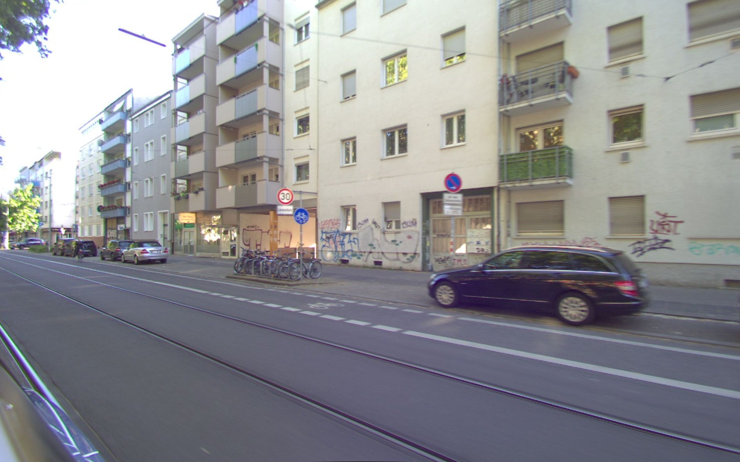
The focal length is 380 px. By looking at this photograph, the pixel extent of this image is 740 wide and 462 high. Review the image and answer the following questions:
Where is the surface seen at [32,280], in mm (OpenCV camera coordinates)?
(-12234, 1831, 14161)

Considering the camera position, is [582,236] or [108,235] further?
[108,235]

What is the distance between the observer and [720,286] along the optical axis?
10605mm

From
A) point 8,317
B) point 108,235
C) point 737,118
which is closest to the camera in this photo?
point 8,317

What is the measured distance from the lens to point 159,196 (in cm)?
3647

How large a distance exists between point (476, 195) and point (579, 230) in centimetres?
401

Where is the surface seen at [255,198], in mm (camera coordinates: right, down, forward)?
(-6579, -1827, 23332)

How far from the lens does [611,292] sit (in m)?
6.81

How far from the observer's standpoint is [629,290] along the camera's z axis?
6.68 meters

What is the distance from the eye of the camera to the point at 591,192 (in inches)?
499

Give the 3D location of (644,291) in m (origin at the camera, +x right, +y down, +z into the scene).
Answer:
(4.94, 1.06, 6.78)

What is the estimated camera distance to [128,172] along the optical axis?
4280 centimetres

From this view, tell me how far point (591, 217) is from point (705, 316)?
219 inches

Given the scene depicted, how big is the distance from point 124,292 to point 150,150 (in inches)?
1282

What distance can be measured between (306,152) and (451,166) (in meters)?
9.79

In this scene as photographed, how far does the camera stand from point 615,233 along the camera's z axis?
12.4m

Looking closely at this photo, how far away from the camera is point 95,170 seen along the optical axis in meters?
51.5

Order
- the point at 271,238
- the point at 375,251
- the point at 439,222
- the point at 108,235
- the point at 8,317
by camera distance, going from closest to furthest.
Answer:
the point at 8,317 → the point at 439,222 → the point at 375,251 → the point at 271,238 → the point at 108,235

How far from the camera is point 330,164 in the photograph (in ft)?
68.2

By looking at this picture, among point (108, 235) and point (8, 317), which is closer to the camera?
point (8, 317)

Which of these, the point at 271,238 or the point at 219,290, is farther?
the point at 271,238

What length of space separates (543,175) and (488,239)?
3.36 metres

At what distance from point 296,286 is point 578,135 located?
10.8 meters
